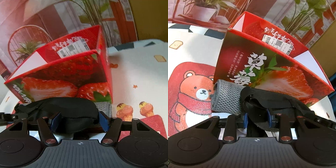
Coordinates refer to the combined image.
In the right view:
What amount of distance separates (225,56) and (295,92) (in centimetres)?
17.0

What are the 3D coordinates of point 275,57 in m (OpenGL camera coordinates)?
(0.036, 0.042, -0.146)

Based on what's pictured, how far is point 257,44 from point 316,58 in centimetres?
66.7

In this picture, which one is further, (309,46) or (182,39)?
(309,46)

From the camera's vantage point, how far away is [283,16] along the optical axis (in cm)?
41.7

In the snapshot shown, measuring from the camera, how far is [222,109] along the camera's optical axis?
0.500ft

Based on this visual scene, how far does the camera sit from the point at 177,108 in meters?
0.135

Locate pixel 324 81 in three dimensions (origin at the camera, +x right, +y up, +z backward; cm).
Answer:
(16.9, 0.7, -18.2)

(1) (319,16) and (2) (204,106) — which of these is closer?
(2) (204,106)

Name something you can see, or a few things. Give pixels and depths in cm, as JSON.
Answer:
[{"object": "black soft eye mask", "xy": [272, 100], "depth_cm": 15.6}, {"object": "grey knitted soft roll", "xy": [227, 97], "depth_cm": 15.6}, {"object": "red strawberry box", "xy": [272, 72], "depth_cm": 17.1}]

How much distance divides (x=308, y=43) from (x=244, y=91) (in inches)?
24.63

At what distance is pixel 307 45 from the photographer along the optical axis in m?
0.560

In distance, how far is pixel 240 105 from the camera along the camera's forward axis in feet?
0.539

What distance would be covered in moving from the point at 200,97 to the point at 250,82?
0.106 meters

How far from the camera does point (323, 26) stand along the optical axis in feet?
1.375

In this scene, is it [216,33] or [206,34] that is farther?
[216,33]

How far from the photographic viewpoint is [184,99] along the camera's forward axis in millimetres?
152

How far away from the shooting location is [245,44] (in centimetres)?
13.2
